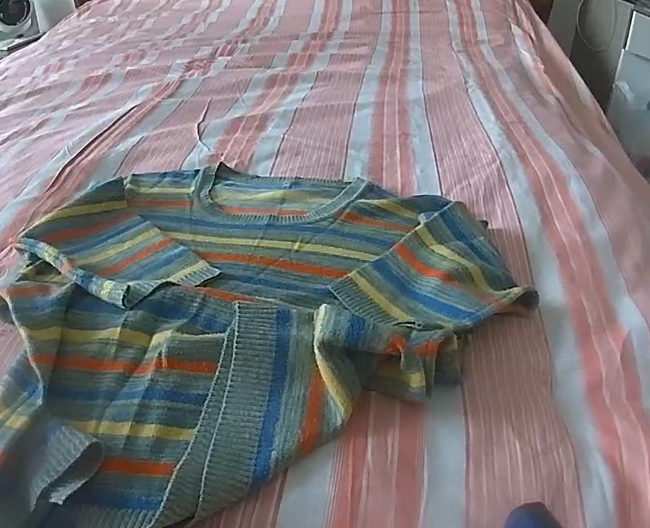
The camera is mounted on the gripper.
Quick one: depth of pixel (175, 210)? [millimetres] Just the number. 489
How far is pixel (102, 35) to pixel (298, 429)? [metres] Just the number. 1.352
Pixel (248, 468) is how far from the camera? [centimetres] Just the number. 27.3
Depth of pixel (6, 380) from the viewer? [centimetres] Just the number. 30.0
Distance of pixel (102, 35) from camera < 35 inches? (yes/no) No.
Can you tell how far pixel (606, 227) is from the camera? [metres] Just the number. 0.501
